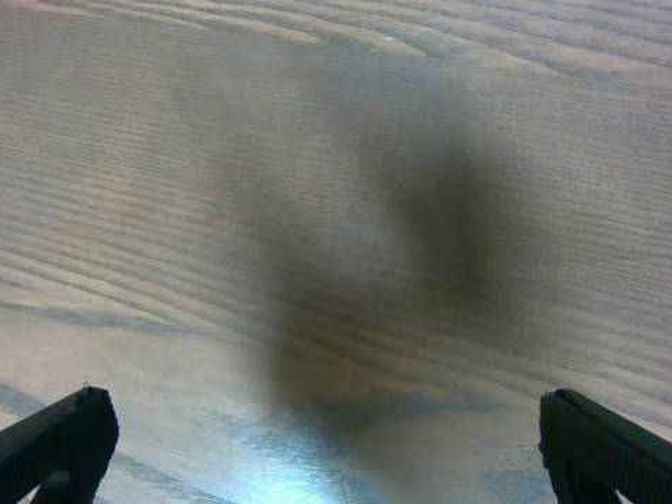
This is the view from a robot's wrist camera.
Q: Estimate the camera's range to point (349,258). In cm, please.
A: Maybe 23 centimeters.
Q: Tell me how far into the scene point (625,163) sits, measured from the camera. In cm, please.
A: Somewhere near 24 centimeters.
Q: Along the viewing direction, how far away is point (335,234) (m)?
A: About 0.23 meters.
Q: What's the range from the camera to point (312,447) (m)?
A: Around 0.20 meters.
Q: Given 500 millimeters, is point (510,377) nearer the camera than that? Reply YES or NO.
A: YES
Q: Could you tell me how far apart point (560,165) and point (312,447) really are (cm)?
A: That's roughly 19 centimeters.
